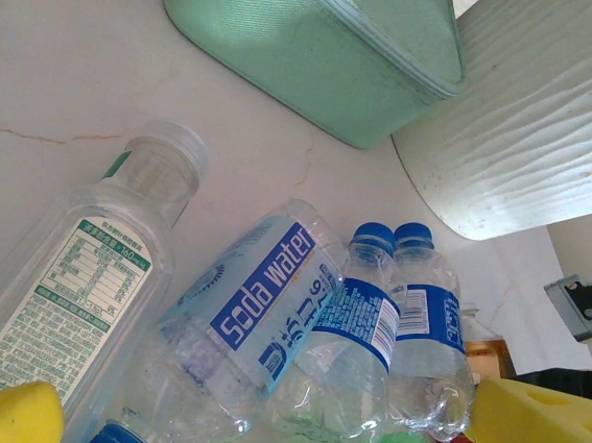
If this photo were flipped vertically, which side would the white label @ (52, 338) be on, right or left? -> left
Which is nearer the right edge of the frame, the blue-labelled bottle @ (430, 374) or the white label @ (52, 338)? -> the blue-labelled bottle
